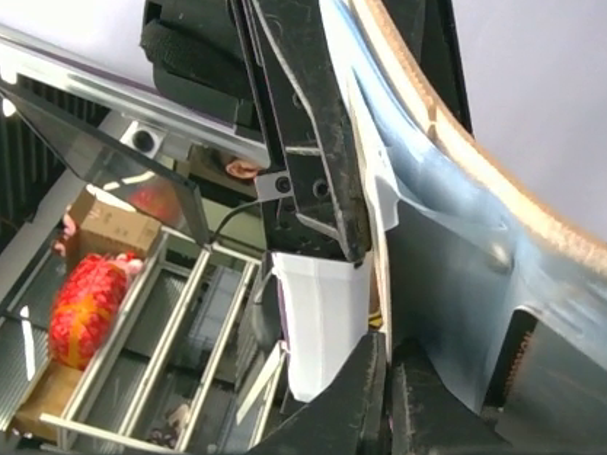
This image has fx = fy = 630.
Give me the depth of the surface at <136, 403>.
[A] 5.78 m
[B] 14.32 m
[C] 9.10 m
[D] 3.67 m
[D]
Quick one: the surface at <63, 432> or the surface at <205, 320>, which is farther out from the camera?
[A] the surface at <205, 320>
[B] the surface at <63, 432>
[A]
How far does the surface at <197, 131> lie from the point of view of this shot?
[A] 0.74 m
[B] 0.39 m
[A]
What's the straight distance from the surface at <136, 403> over to the surface at <63, 432>?
[A] 0.24 m
[B] 0.39 m
[B]
Compute the depth of the surface at <440, 183> in camera coordinates.
[A] 0.06 m
[B] 0.12 m
[C] 0.25 m
[D] 0.53 m
[B]
Calculate the distance from the surface at <179, 429> to the surface at <440, 183>.
[A] 2.26 m
[B] 3.90 m
[B]
How far from the camera would you say the surface at <200, 307> is?
[A] 2.61 m
[B] 4.22 m
[C] 11.07 m
[D] 6.84 m
[B]
